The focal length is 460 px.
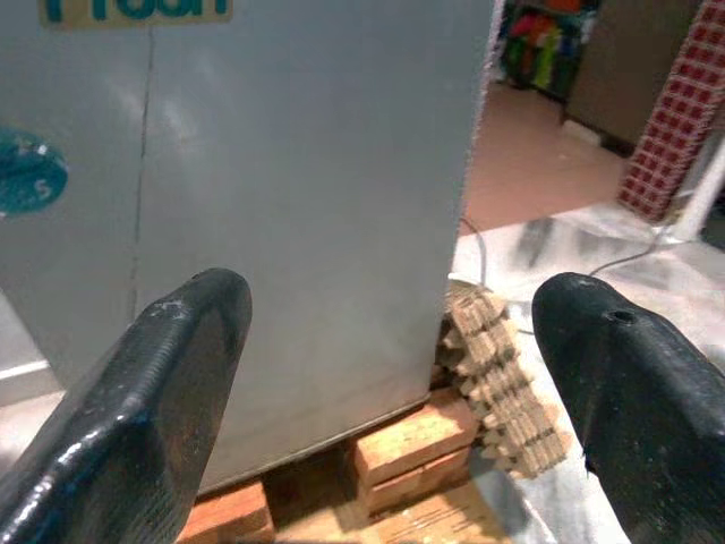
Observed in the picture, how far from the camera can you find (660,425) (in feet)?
0.205

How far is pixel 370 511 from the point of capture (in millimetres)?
788

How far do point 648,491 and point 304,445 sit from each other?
645mm

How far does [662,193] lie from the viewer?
5.022 feet

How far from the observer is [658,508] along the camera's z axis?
63mm

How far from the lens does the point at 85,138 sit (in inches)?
12.06

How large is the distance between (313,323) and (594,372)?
44.3 centimetres

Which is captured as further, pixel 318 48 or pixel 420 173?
pixel 420 173

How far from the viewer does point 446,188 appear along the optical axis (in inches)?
18.79

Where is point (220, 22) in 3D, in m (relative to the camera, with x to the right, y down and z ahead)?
(-0.094, -0.161, 0.298)

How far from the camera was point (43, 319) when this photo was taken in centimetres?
37.5

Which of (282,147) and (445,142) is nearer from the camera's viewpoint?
(282,147)

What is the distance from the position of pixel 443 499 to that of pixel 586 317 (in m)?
0.862

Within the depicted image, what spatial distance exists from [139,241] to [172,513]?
0.341 metres

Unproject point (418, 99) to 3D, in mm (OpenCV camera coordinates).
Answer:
(45, -148, 398)

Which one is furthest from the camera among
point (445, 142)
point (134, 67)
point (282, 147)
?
point (445, 142)

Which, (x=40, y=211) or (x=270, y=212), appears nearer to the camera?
(x=40, y=211)

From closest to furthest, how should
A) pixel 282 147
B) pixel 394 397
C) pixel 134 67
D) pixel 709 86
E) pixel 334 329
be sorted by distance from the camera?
pixel 134 67 → pixel 282 147 → pixel 334 329 → pixel 394 397 → pixel 709 86

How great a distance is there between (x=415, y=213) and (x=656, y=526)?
426mm

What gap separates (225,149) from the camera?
35.2 centimetres

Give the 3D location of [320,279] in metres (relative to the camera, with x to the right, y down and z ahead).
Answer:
(-0.047, 0.009, 0.474)

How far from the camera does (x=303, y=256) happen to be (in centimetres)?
44.7

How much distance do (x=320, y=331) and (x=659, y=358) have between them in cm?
46.9
